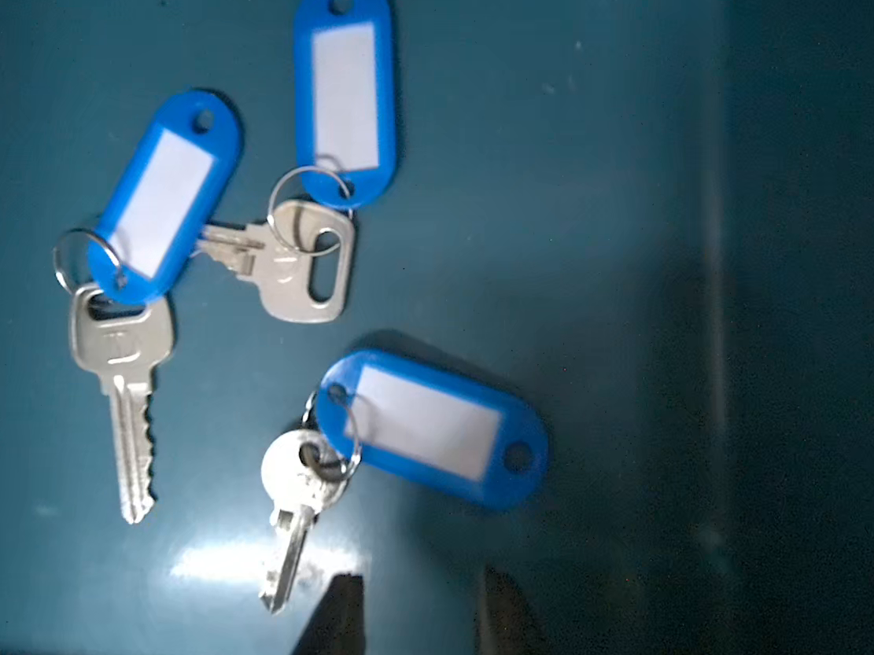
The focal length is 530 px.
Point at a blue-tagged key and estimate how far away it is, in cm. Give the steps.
Pixel: (447, 432)
Opposite edges: (320, 386), (546, 467)
Size in the image = √((546 - 320)² + (467 - 386)²) = 240 px
Real size ≈ 5.1 cm
Depth = focal length × real size / size in the image = 530 × 5.1 / 240 = 11.3 cm
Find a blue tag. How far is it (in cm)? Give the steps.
Pixel: (342, 26)
Opposite edges: (296, 92), (394, 90)
Size in the image = √((394 - 296)² + (92 - 90)²) = 98 px
Real size ≈ 2.3 cm
Depth = focal length × real size / size in the image = 530 × 2.3 / 98 = 12.4 cm
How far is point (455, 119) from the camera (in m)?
0.120
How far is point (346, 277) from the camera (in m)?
0.122
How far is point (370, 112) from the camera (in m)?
0.117
